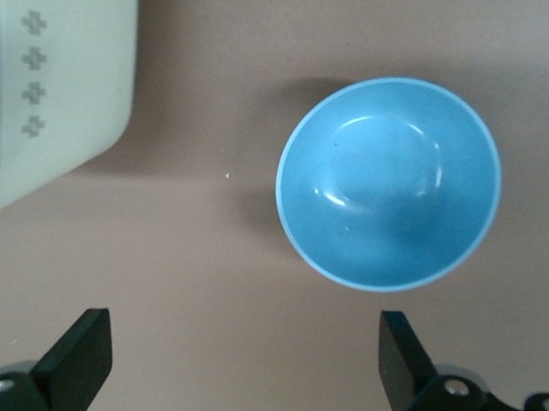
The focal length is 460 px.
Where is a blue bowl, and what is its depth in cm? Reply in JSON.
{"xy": [389, 183], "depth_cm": 32.3}
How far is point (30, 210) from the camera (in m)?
0.34
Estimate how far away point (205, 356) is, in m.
0.37
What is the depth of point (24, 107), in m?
0.17
